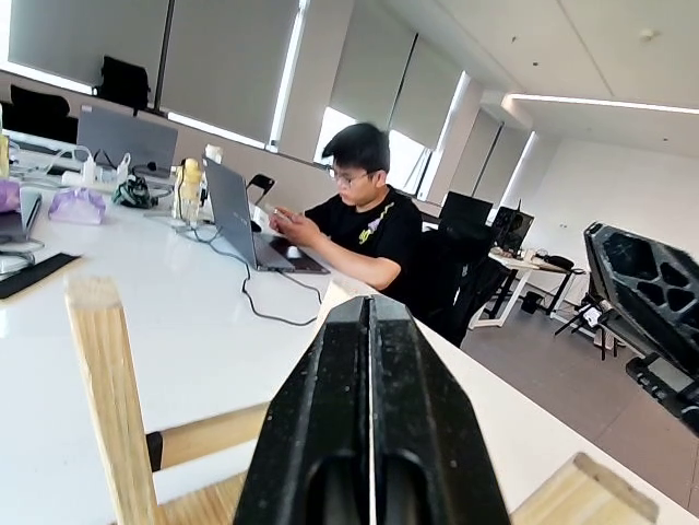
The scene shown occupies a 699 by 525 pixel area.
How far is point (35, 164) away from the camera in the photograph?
1004mm

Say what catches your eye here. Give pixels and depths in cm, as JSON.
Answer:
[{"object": "open laptop", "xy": [235, 213], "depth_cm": 83.9}]

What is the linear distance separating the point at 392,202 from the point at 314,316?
23.06 inches

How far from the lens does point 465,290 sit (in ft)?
4.29

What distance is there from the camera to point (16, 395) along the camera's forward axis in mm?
336

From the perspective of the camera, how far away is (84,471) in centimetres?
29.2

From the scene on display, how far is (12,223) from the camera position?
0.62 meters

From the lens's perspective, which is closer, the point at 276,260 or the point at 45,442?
the point at 45,442

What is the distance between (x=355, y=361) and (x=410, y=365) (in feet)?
0.04

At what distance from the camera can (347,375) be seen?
0.202ft

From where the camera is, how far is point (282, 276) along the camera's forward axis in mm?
867

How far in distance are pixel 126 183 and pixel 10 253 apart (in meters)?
0.48

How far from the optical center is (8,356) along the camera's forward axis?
0.38m

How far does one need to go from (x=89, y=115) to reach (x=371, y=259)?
1.13 metres

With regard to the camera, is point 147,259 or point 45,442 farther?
point 147,259

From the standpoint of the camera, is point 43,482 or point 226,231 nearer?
point 43,482

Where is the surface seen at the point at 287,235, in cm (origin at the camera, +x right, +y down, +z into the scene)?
(-24.1, -15.9, 109.0)

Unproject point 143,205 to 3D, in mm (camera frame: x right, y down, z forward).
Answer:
(-647, -235, 989)
